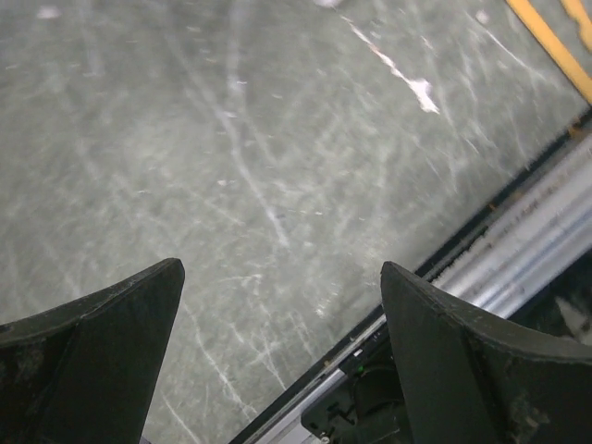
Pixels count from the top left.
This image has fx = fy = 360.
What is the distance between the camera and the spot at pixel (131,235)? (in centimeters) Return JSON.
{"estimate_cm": 38.4}

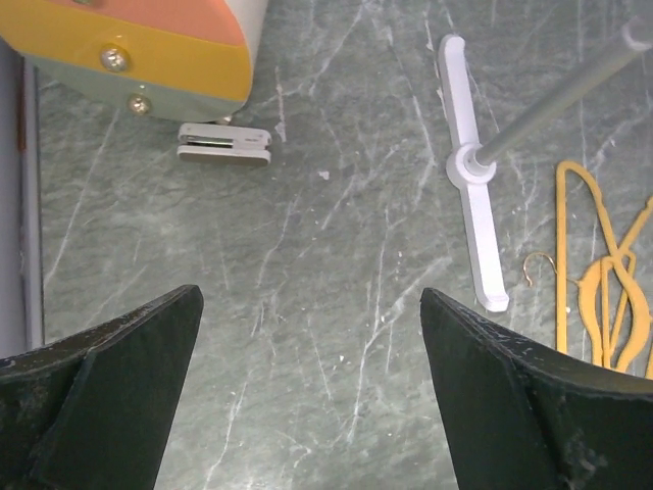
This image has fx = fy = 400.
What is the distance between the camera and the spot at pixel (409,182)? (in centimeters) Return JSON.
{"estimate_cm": 51.8}

